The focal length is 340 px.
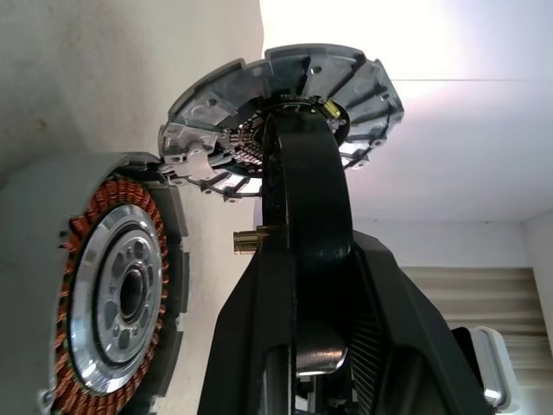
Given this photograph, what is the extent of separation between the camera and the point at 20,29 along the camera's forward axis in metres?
0.112

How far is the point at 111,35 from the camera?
172 millimetres

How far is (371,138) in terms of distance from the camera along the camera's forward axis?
0.121m

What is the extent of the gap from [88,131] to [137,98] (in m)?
0.059

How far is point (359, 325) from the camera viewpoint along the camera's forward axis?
0.231 feet

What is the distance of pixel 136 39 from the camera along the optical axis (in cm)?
19.8

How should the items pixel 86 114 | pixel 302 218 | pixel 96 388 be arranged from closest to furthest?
1. pixel 302 218
2. pixel 96 388
3. pixel 86 114

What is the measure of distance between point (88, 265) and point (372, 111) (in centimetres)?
9.8

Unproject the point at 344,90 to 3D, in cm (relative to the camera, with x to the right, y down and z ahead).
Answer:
(1.8, -3.4, 10.0)

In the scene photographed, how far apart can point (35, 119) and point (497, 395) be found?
0.239 meters

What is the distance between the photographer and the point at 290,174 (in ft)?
0.264

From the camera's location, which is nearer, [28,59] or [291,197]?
[291,197]

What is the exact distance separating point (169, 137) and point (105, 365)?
7.7cm

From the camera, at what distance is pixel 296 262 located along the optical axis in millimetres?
72

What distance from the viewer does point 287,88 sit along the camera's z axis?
94 millimetres

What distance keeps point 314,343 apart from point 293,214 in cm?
3.0

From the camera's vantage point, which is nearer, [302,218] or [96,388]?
[302,218]

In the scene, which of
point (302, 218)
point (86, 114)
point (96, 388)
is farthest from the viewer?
point (86, 114)

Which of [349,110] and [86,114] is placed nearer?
[349,110]

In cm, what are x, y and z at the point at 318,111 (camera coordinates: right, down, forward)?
(1.1, -2.9, 10.5)

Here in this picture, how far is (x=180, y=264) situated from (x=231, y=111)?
0.324 feet

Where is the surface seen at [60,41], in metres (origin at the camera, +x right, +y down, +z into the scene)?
(-0.087, -0.065, 0.132)

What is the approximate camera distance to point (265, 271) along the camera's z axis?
0.068 metres
